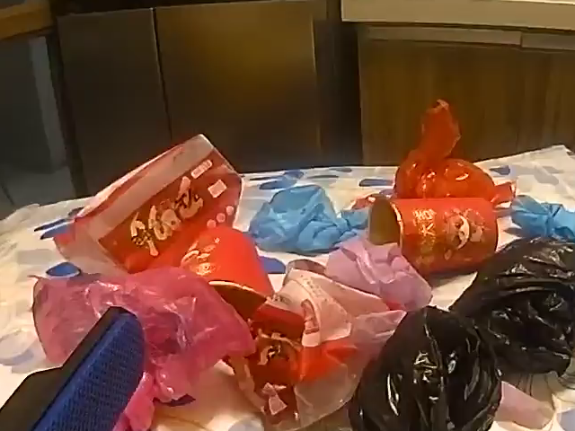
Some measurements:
Could you tell me the width of the red paper cup at pixel [444, 235]? Round it.
About 5 centimetres.
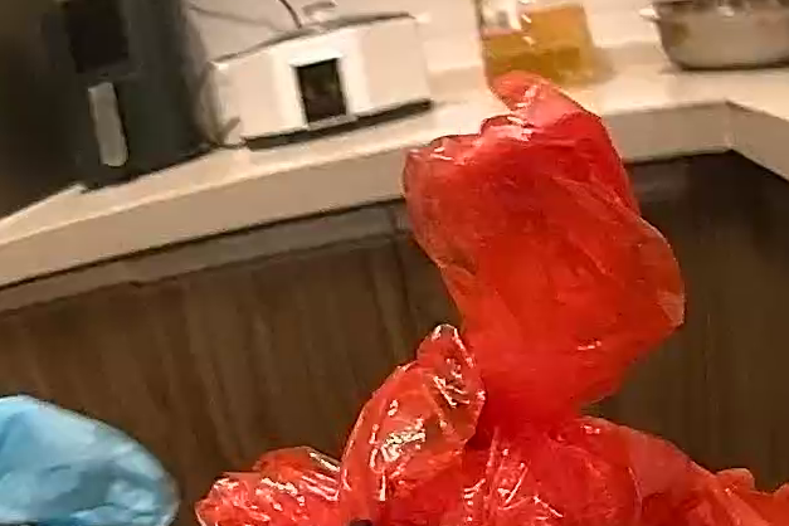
Could you tell me the width of the red plastic bag at pixel [532, 225]? Round it.
About 3 centimetres.
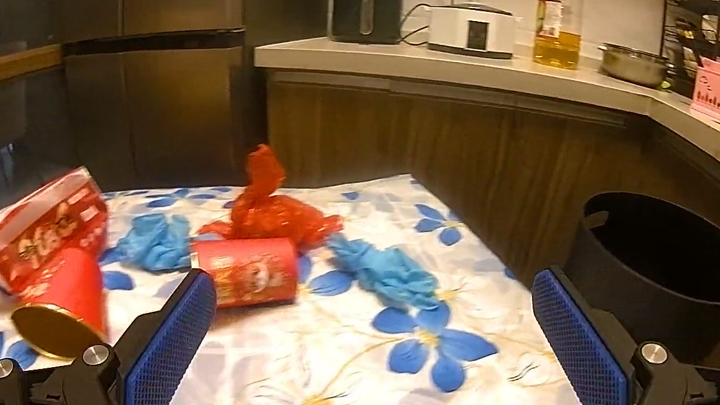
Could you tell me the width of the blue glove at pixel [388, 273]? Round it.
About 5 centimetres.
